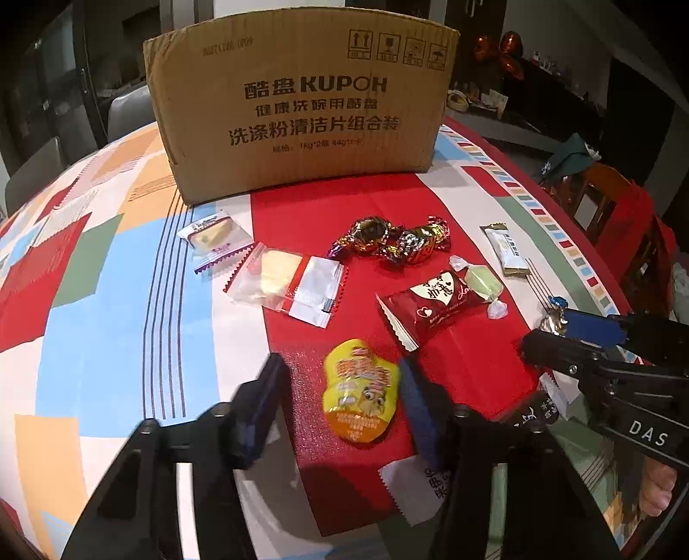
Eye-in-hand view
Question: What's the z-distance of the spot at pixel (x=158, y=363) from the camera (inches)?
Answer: 4.7

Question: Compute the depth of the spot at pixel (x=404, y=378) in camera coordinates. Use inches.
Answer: 4.3

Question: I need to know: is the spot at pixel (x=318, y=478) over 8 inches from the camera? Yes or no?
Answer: no

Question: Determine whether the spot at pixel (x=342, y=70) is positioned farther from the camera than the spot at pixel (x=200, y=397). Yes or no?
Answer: yes

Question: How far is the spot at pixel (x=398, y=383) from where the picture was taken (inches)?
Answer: 4.5

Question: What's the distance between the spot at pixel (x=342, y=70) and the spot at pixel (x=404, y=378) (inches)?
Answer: 7.7

